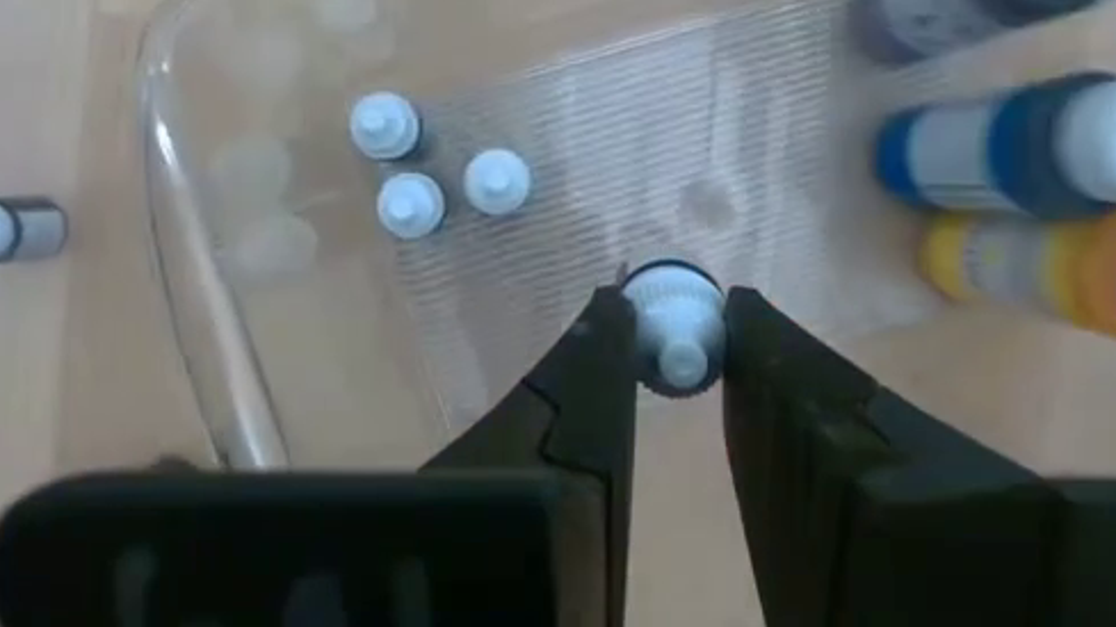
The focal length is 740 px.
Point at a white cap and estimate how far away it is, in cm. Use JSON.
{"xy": [498, 174], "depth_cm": 19.6}
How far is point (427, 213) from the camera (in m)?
0.199
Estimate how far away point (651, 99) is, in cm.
23.9
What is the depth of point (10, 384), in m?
0.215
